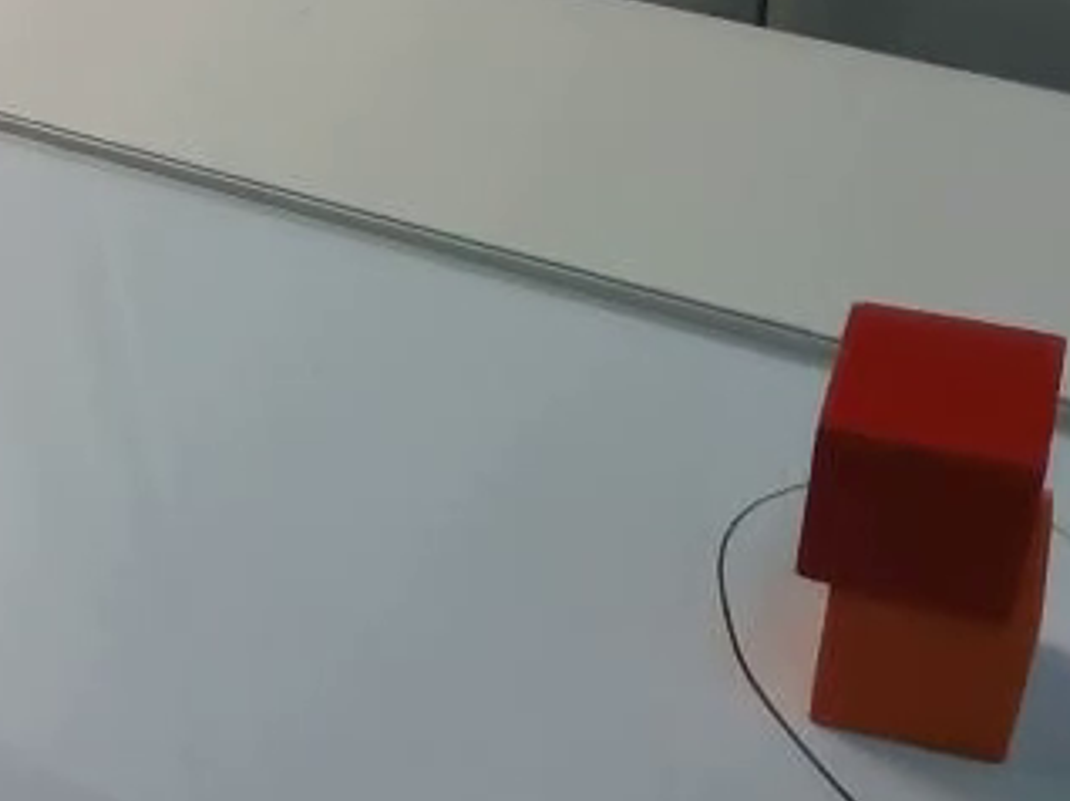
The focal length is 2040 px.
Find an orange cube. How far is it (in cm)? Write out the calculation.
Location: (923, 678)
Edges: (833, 591), (1038, 632)
Size in pixels = √((1038 - 833)² + (632 - 591)²) = 209 px
Real size ≈ 4.7 cm
Depth = focal length · real size / size in pixels = 2040 · 4.7 / 209 = 45.9 cm
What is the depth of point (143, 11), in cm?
85.2
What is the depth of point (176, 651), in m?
0.56
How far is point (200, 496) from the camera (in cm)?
60.5
